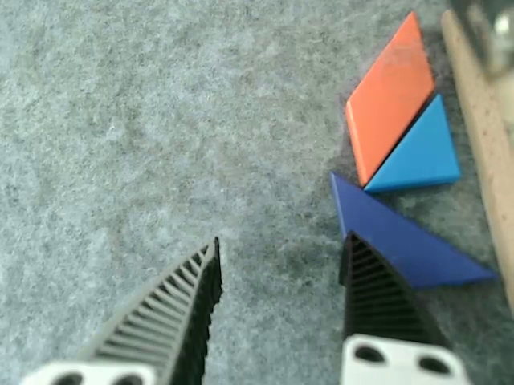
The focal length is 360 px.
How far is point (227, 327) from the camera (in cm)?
14.9
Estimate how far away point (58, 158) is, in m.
0.188
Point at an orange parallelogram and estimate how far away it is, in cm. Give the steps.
Location: (384, 103)
Endpoints: (362, 81), (414, 117)
Size in the image = √((414 − 362)² + (117 − 81)²) = 63 px
True size ≈ 2.5 cm
Distance from the camera = focal length × true size ÷ size in the image = 360 × 2.5 ÷ 63 = 14.3 cm
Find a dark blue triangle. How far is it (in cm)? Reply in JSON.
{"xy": [427, 261], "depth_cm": 12.7}
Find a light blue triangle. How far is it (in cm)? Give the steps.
Location: (422, 160)
Endpoints: (400, 141), (451, 182)
Size in the image = √((451 − 400)² + (182 − 141)²) = 65 px
True size ≈ 2.3 cm
Distance from the camera = focal length × true size ÷ size in the image = 360 × 2.3 ÷ 65 = 12.7 cm
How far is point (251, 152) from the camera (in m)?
0.162
